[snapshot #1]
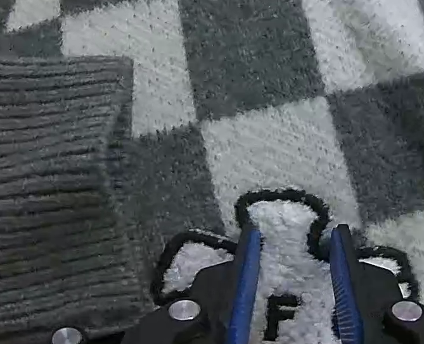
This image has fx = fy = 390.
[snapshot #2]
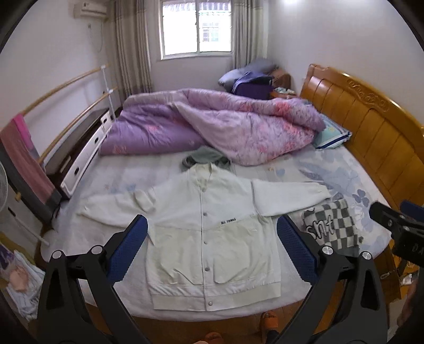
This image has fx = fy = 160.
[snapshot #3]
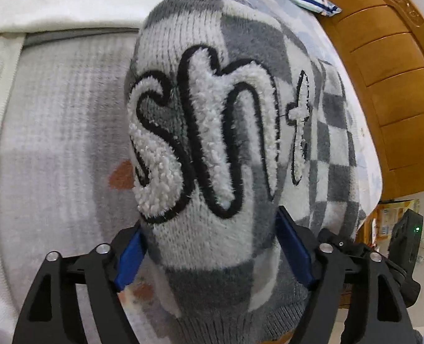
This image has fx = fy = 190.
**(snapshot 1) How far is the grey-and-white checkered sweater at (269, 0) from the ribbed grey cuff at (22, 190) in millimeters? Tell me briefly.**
About 100 mm apart.

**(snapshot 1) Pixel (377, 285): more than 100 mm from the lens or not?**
no

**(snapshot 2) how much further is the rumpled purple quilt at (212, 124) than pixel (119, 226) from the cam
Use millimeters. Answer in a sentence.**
That's about 337 mm.

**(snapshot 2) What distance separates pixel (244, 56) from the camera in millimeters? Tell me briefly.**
Depth: 2415 mm.

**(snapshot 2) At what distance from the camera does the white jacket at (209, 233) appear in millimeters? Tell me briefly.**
About 579 mm.

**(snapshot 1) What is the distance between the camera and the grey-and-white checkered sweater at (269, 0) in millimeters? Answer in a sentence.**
I'd say 124 mm.

